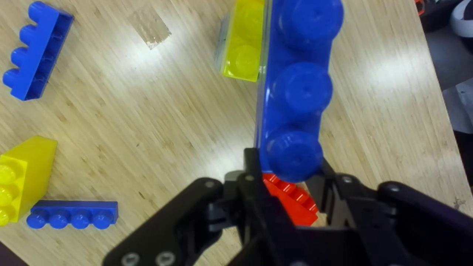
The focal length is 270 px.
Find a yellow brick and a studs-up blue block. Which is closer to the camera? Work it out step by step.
Yellow brick: at (27, 161), depth ~ 34.0 cm
Studs-up blue block: at (56, 212), depth ~ 41.8 cm
Depths: 34.0 < 41.8
Answer: yellow brick
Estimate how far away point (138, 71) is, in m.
0.39
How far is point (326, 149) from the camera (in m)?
0.46
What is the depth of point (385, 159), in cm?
48.3
